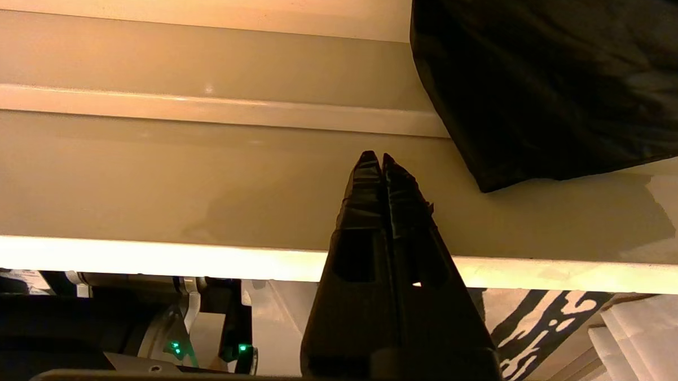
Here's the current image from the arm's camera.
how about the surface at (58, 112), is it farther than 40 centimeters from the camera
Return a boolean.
false
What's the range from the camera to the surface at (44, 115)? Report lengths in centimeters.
It's roughly 17.1 centimeters from the lens.
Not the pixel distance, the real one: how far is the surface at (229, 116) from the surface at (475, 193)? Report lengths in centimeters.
It comes to 12.2 centimeters.
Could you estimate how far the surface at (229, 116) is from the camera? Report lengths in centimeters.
I'd estimate 17.6 centimeters.
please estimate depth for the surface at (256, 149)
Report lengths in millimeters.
Around 172 millimeters.
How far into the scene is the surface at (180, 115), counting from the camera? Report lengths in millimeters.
The camera is 175 millimeters from the surface at (180, 115).
